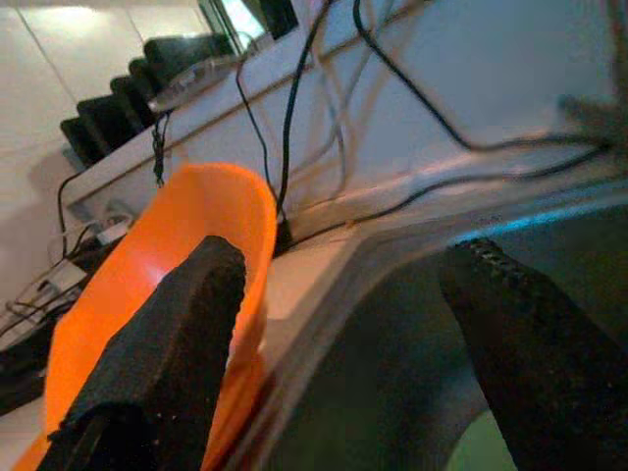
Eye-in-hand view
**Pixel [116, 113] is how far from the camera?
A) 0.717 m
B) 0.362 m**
A

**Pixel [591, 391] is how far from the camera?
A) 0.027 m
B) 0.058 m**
B

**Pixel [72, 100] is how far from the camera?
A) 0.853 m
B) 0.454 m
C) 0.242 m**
A

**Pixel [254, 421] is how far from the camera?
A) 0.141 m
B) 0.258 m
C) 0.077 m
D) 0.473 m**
B

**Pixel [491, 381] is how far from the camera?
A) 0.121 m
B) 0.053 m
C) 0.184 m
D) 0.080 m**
D

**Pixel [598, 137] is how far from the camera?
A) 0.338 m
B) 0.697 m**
A

